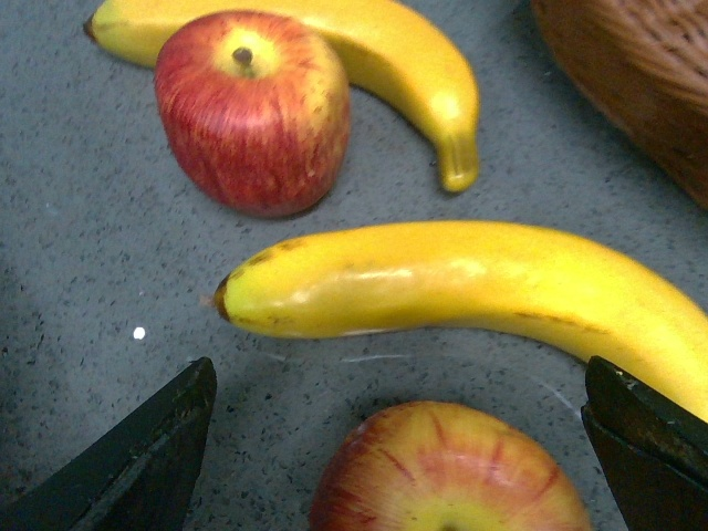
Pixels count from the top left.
end effector to the curved banana at (396,55) axial: 5.6 inches
fingertips → the apple basket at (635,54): 6.6 inches
claw alignment to the curved banana at (396,55): right 0.4 inches / up 2.2 inches
